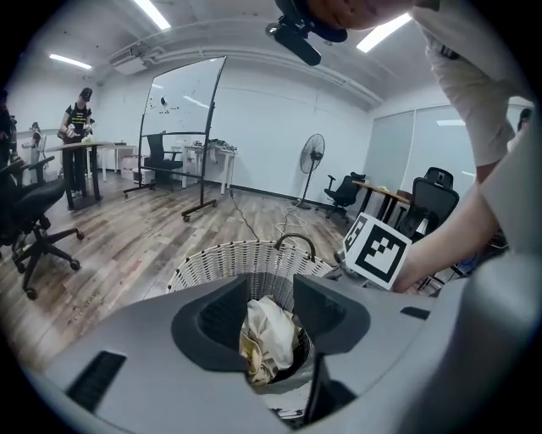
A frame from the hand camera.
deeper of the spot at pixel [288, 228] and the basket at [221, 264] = spot at pixel [288, 228]
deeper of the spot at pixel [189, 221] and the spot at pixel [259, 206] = spot at pixel [259, 206]
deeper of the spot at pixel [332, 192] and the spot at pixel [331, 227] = spot at pixel [332, 192]
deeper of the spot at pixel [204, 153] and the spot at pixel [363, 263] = spot at pixel [204, 153]
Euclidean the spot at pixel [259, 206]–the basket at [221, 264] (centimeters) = 163
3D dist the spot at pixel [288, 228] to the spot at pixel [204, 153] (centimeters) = 118
